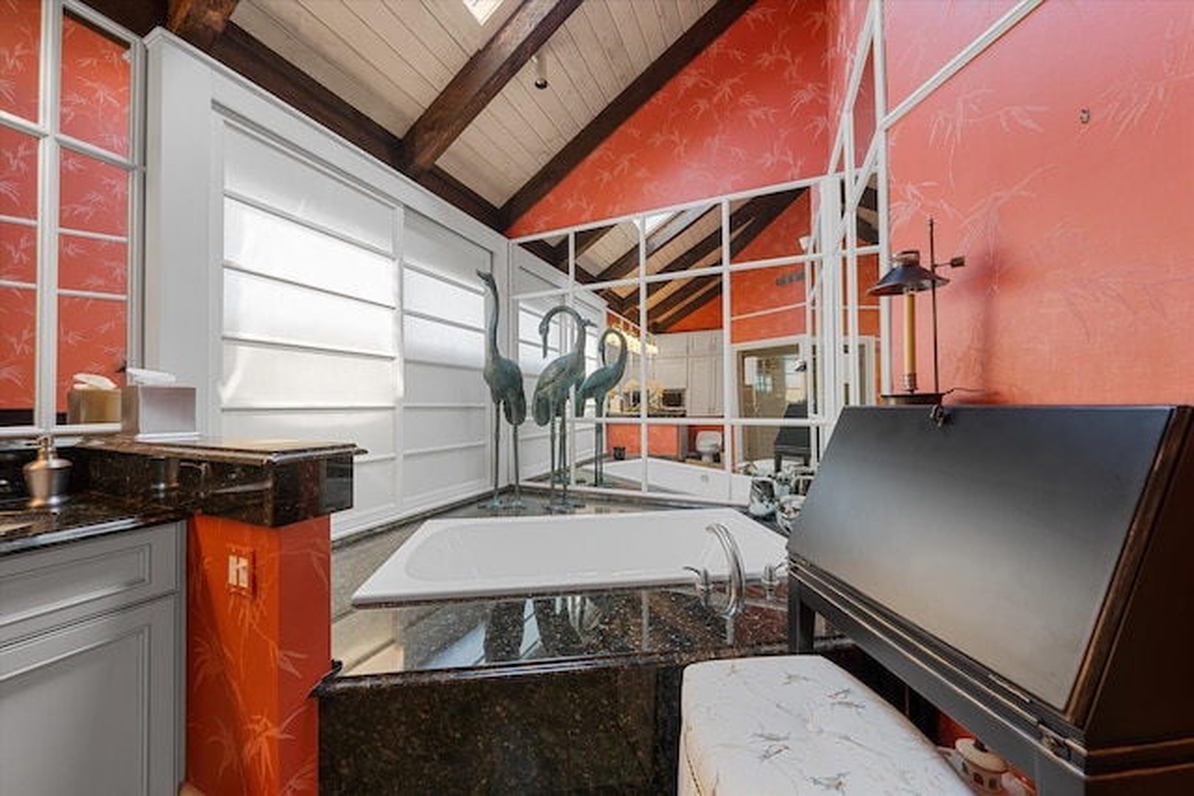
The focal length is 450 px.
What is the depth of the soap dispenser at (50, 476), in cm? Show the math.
Endpoints: (51, 435), (40, 509)
True size: about 19.8 cm
Size in the image = sqrt((51 - 40)^2 + (509 - 435)^2) = 75 px
Distance = focal length * true size / size in the image = 450 * 19.8 / 75 = 118.8 cm
